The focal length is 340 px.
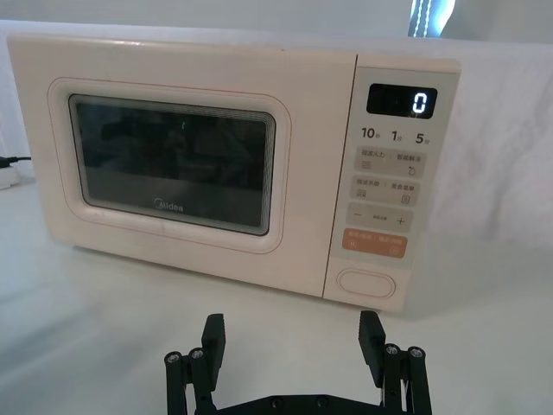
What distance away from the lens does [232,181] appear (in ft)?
1.128

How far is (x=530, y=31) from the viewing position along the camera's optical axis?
0.576 metres

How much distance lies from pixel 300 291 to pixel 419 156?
7.14 inches

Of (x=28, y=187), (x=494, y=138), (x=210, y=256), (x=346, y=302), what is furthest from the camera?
(x=28, y=187)

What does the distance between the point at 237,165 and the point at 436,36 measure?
0.499m

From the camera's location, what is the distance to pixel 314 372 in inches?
11.36

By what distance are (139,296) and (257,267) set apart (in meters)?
0.129

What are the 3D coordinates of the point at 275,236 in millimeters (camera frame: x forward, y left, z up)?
(349, 1, -27)

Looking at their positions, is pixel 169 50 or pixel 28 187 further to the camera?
pixel 28 187

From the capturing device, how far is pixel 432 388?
0.282 m

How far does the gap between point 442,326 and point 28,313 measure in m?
0.415

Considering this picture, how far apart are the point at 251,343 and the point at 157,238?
162 mm

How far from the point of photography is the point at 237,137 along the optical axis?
324mm

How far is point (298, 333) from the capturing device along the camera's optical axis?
12.97 inches

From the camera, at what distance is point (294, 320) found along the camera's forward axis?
0.345 metres

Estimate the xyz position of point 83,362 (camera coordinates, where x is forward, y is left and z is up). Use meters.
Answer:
(0.280, 0.160, -0.127)

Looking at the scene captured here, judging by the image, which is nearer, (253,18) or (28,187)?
(28,187)

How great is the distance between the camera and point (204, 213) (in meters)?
0.365

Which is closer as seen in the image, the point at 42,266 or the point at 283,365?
the point at 283,365

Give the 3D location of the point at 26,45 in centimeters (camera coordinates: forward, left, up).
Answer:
(33.1, 24.4, 16.1)

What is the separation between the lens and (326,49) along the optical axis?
0.283 meters

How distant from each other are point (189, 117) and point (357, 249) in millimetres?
205

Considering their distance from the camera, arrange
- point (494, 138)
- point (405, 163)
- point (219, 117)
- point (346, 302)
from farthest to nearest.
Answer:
point (494, 138), point (346, 302), point (219, 117), point (405, 163)
